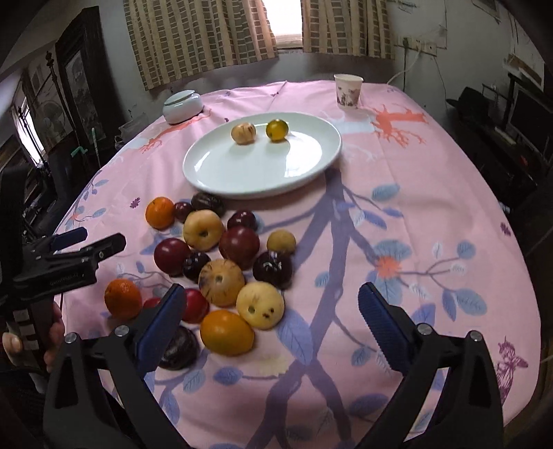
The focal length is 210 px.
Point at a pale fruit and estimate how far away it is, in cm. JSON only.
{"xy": [261, 304], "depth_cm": 15.3}
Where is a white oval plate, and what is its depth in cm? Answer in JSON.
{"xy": [255, 172], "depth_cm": 31.1}
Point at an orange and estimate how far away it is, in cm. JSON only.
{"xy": [226, 333], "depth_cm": 14.2}
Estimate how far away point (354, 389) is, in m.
0.112
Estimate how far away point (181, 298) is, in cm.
10.0
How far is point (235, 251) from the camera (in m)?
0.195
